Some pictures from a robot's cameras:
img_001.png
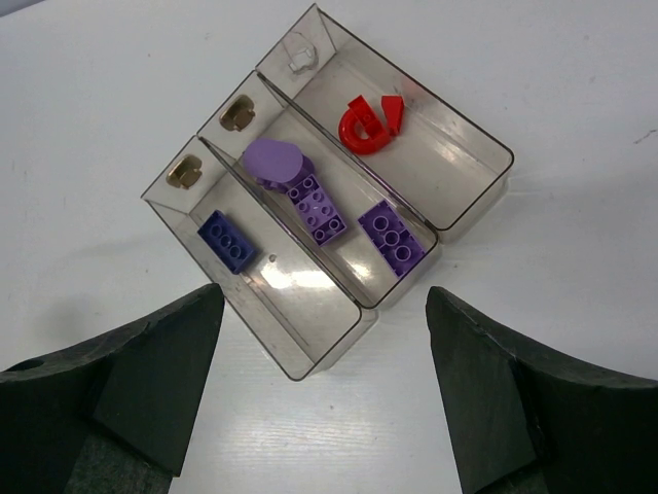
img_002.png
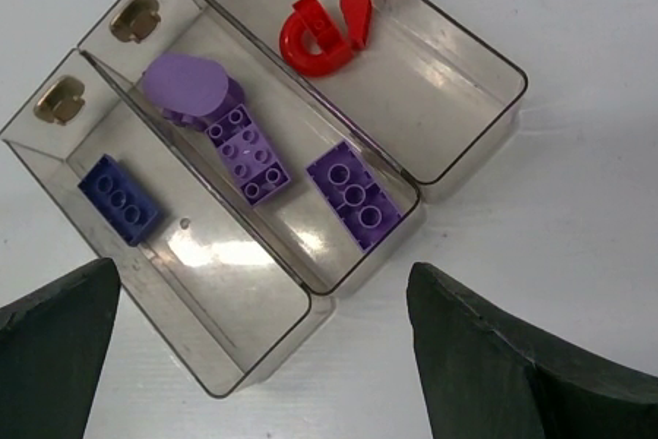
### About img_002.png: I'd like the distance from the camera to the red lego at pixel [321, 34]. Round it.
37 cm

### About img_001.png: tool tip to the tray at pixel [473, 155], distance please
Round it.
26 cm

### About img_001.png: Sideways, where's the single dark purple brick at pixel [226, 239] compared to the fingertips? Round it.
11 cm to the left

